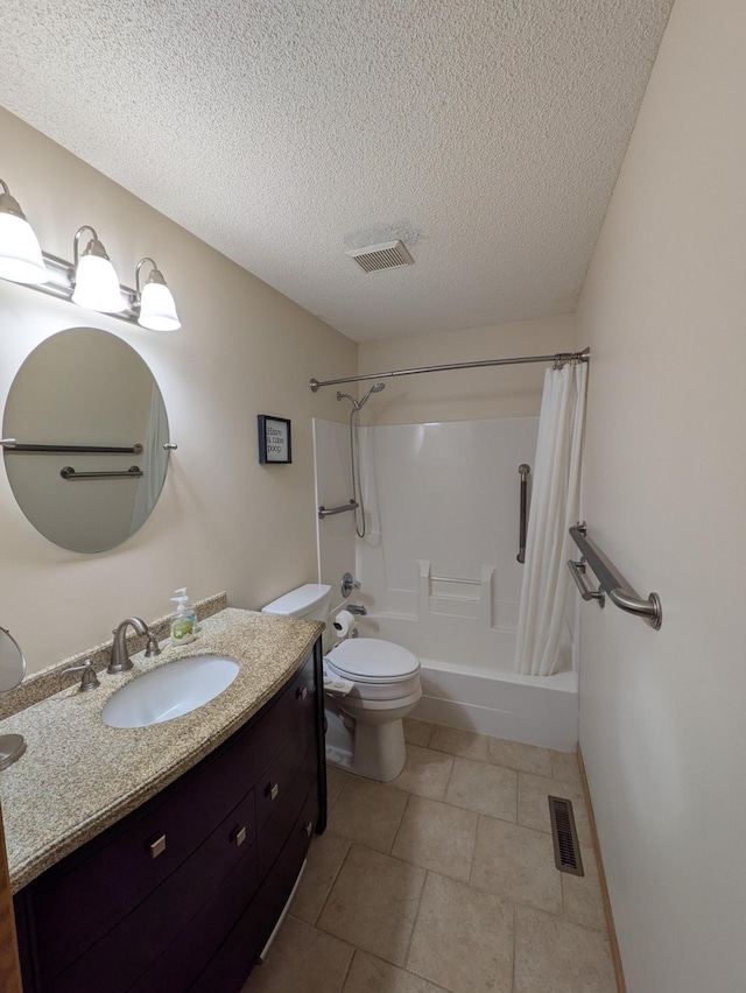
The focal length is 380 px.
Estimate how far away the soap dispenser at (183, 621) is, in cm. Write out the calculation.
Endpoints: (183, 589), (183, 645)
Physical size: about 18.1 cm
Apparent size = 645 - 589 = 56 px
Depth = focal length * physical size / apparent size = 380 * 18.1 / 56 = 122.8 cm
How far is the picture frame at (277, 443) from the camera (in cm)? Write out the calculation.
Endpoints: (274, 416), (274, 464)
Physical size: about 22.8 cm
Apparent size = 464 - 416 = 48 px
Depth = focal length * physical size / apparent size = 380 * 22.8 / 48 = 180.5 cm
